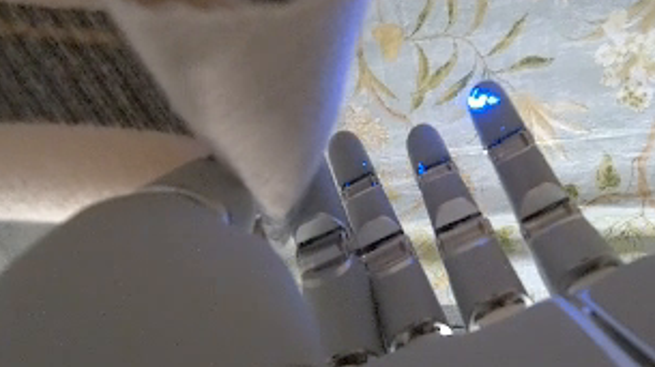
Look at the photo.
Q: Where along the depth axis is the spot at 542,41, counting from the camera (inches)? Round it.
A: 21 inches
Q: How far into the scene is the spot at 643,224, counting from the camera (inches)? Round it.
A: 22 inches
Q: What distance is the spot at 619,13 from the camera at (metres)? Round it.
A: 0.49 metres
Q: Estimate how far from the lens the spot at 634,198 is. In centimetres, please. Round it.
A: 55 centimetres
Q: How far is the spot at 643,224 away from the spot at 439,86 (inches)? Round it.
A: 12 inches
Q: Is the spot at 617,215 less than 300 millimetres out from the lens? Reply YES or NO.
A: NO
